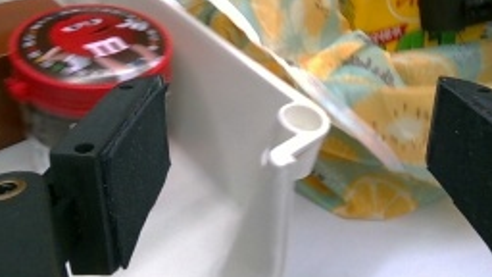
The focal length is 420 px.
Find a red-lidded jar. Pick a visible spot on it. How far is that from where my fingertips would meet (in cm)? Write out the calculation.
Where the fingertips would meet: pixel (291, 86), depth ≈ 10.8 cm
Red-lidded jar: pixel (85, 47), depth ≈ 17.0 cm
Ahead = object depth - fingertip depth = 17.0 - 10.8 = 6.2 cm
Right of the fingertips ≈ -8.1 cm
Down from the fingertips ≈ -1.9 cm
Straight-line distance = √(ahead² + right² + down²) = √(6.2² + (-8.1)² + (-1.9)²) = 10.4 cm
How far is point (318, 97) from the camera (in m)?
0.179
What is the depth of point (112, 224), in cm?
7.3
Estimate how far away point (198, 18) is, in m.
0.199
